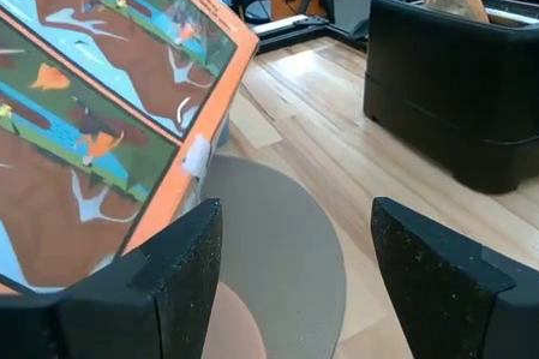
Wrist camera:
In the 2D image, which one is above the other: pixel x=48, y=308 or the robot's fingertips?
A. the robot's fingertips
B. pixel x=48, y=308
A
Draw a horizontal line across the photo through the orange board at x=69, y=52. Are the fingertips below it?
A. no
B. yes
B
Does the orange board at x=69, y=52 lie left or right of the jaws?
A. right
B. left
B
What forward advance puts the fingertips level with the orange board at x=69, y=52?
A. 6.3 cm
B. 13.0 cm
B
